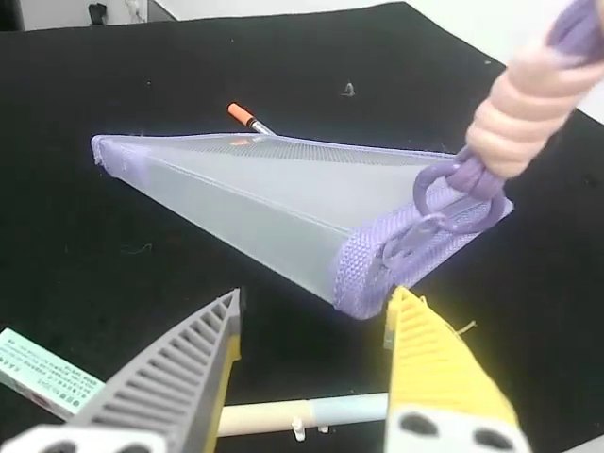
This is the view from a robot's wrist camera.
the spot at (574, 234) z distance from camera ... 35.7 centimetres
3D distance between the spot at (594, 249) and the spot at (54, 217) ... 40.1 centimetres
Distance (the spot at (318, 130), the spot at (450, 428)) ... 33.2 centimetres
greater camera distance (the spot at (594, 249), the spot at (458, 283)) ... the spot at (594, 249)
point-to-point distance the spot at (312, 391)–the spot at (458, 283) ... 13.2 centimetres
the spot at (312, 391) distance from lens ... 22.6 centimetres
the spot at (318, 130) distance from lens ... 38.8 centimetres
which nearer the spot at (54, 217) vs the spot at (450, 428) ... the spot at (450, 428)
